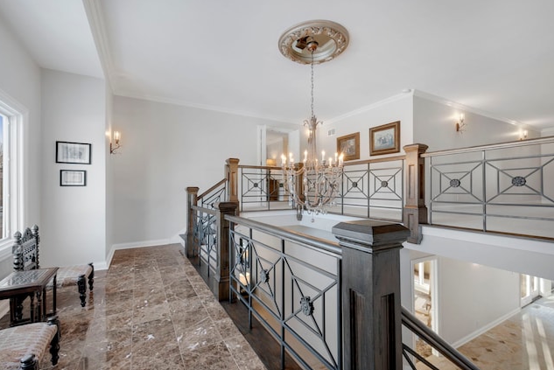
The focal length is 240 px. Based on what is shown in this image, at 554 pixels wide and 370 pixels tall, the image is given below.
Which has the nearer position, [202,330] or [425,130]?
[202,330]

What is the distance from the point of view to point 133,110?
4722mm

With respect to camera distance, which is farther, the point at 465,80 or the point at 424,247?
the point at 465,80

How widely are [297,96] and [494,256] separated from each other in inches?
158

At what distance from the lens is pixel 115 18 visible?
2.69 metres

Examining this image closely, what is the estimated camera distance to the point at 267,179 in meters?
5.02

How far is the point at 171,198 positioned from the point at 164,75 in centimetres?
233

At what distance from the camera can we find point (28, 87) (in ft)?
9.35

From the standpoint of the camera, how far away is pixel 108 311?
2238 mm

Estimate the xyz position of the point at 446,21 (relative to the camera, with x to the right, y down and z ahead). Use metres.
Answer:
(1.94, -1.87, 2.78)

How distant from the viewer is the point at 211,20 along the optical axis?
108 inches

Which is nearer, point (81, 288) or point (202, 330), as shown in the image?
point (202, 330)

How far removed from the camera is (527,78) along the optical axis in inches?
166

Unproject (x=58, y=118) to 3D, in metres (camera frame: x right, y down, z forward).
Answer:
(-2.96, -0.90, 3.28)

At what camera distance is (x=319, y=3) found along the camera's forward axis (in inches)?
97.9

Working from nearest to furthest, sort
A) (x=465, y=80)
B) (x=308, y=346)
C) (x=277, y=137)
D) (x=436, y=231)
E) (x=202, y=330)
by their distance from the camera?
(x=308, y=346) → (x=202, y=330) → (x=436, y=231) → (x=465, y=80) → (x=277, y=137)

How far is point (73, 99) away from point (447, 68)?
5566 millimetres

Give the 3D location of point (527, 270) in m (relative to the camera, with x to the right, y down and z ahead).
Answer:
(2.30, 0.79, 2.24)

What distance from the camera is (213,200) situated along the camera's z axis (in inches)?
213

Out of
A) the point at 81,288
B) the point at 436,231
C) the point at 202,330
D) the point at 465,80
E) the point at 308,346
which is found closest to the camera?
the point at 308,346

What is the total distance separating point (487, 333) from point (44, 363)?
769 cm

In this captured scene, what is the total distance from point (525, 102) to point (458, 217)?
3.79m

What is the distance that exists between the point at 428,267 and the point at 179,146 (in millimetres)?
7125
